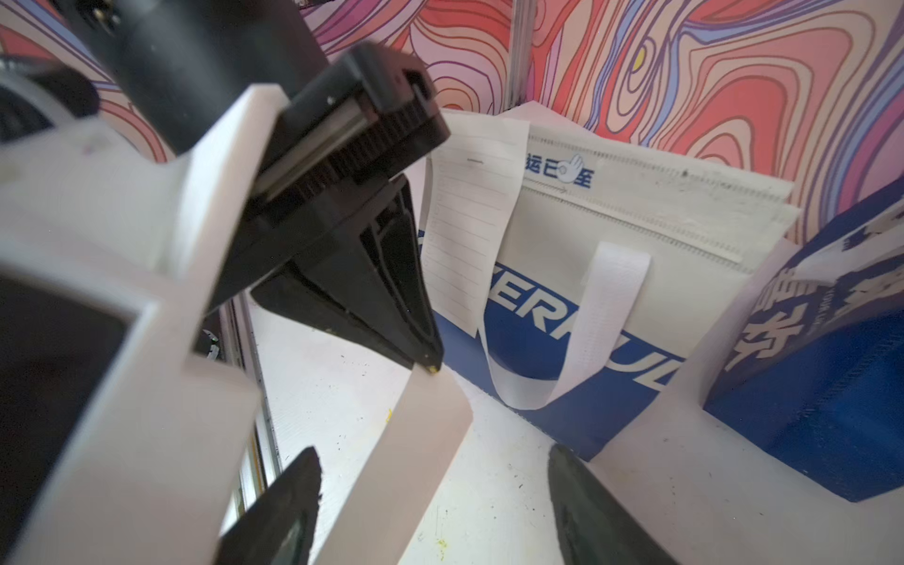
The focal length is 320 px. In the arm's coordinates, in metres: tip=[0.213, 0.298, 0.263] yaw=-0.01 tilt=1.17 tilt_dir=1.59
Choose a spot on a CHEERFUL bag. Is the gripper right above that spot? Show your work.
CHEERFUL bag: pixel (634, 230)
Going straight down, the gripper lands at: (452, 535)
Gap right in the picture ~ 0.107 m
Gap up in the picture ~ 0.112 m
Picture right, in the arm's axes = (cos(yaw), sin(yaw)) = (cos(-0.01), sin(-0.01)) = (1.000, -0.010)
Picture up, in the arm's axes = (-sin(yaw), cos(yaw)) = (0.010, 1.000)
Move = gap right * picture right + gap up * picture up = 0.107 * (1.000, -0.010) + 0.112 * (0.010, 1.000) = (0.108, 0.111) m
Goal = tip + move = (0.213, 0.298) + (0.108, 0.111) = (0.321, 0.409) m
Distance to move = sqrt(0.108**2 + 0.111**2) = 0.155 m
Lined up (within 0.02 m)? 0.155 >= 0.02, so no
